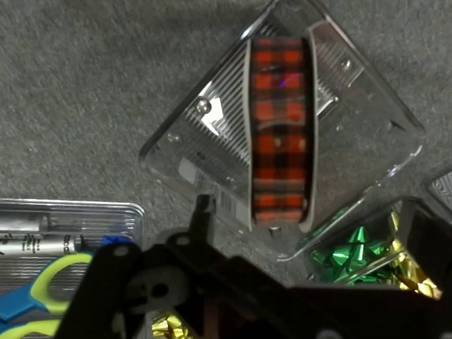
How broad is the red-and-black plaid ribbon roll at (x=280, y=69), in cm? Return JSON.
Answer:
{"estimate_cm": 2.5}
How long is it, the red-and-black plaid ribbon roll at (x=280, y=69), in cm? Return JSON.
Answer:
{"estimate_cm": 7.9}
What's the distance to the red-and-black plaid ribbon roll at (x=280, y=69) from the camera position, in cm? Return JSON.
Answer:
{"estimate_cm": 13.1}
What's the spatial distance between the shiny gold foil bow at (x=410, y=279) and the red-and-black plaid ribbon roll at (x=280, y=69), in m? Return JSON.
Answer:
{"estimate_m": 0.198}
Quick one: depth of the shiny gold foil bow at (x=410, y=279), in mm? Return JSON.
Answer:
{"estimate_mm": 250}
